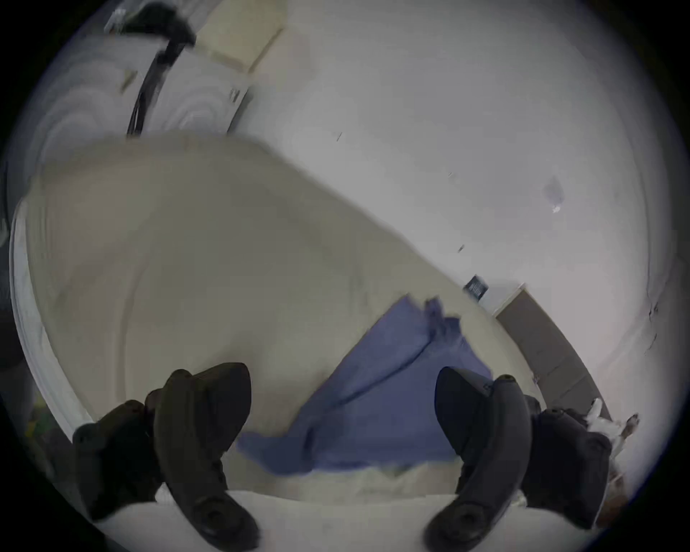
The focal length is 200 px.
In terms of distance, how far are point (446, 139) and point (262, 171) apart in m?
0.953

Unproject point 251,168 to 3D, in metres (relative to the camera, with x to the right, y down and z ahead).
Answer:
(-0.307, -0.352, 0.559)

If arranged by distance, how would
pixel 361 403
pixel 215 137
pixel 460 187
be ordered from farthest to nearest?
pixel 460 187 > pixel 215 137 > pixel 361 403

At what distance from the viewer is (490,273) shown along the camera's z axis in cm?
117.8

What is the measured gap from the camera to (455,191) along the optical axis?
99.0cm

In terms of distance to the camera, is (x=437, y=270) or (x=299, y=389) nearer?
(x=299, y=389)

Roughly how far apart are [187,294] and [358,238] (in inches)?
21.36

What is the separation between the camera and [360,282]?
444 millimetres

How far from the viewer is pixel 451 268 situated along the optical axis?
120.9 centimetres

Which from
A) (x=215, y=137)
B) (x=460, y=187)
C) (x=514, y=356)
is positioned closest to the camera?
(x=215, y=137)

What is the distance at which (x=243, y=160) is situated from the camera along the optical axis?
1.890ft

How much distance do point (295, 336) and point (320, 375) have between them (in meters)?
0.058

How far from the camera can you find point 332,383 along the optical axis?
0.230 metres

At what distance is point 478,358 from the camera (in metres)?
0.509

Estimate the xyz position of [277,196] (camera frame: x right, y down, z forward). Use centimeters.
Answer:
(-18.8, -22.4, 51.9)

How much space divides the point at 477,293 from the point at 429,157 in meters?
0.962

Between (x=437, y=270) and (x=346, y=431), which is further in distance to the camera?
(x=437, y=270)

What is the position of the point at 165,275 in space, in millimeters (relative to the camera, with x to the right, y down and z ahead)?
(-221, -2, 185)

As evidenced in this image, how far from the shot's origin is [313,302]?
1.033 ft

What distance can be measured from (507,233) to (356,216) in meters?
1.012

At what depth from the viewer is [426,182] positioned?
0.998m

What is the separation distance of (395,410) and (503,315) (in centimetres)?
139.7
